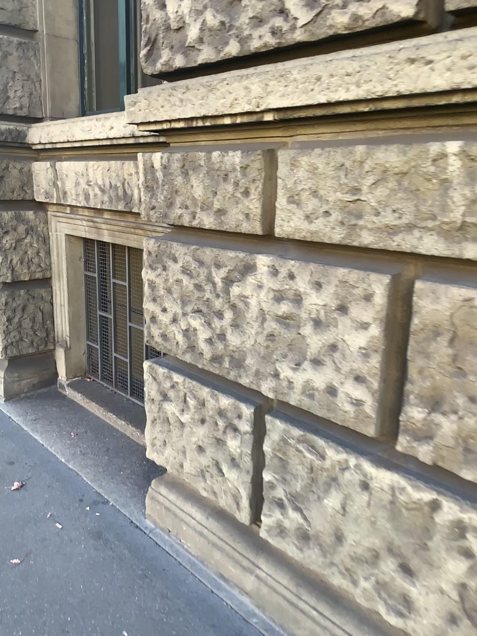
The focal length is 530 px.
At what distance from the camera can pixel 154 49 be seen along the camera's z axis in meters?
1.83

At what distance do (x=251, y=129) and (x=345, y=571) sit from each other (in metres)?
1.36

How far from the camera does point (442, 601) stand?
1.32m

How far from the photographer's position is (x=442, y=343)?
4.00 feet

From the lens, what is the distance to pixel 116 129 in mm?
2604

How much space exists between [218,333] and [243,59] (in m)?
0.87

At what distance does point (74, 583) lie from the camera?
1958 mm

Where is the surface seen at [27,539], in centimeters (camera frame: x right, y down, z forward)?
(-87, 95, 219)

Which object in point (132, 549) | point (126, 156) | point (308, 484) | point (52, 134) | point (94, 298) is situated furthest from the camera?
point (94, 298)

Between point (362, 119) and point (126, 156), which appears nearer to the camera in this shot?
point (362, 119)

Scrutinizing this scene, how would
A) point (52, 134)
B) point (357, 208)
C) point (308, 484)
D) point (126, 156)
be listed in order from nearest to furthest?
point (357, 208) < point (308, 484) < point (126, 156) < point (52, 134)

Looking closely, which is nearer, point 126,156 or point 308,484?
point 308,484

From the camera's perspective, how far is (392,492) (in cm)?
139

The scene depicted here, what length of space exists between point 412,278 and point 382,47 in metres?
0.55

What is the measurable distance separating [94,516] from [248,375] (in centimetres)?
114

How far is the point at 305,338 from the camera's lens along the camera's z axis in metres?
1.52

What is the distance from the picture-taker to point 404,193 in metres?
1.24

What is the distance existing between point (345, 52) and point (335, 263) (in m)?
0.53

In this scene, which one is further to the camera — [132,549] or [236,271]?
[132,549]

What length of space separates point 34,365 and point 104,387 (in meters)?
0.53

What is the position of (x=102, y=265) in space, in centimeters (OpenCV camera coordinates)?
(-87, -29, 337)

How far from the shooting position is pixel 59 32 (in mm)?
3289

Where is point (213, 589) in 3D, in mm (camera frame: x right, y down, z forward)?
(-88, 1027, 1950)
